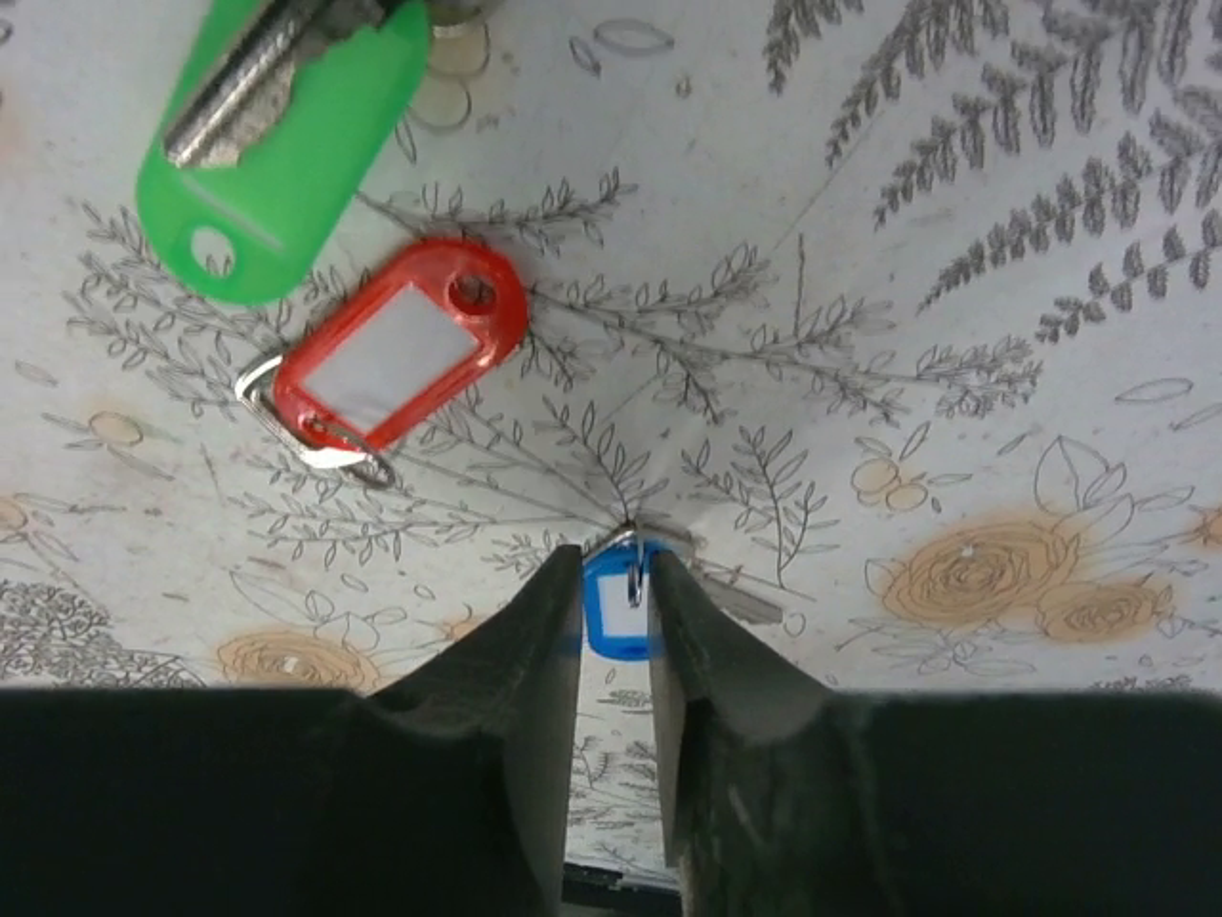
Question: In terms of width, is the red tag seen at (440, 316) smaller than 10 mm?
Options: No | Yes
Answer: No

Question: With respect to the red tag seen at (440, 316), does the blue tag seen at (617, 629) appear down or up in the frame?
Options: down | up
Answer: down

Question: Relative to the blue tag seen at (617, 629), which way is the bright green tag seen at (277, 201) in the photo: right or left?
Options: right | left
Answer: left

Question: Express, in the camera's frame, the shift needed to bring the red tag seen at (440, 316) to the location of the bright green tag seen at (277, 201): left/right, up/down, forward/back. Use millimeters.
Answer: 15 mm to the left, 10 mm up, 21 mm back

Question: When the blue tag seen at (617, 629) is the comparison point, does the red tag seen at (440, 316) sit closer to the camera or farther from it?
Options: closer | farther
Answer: closer

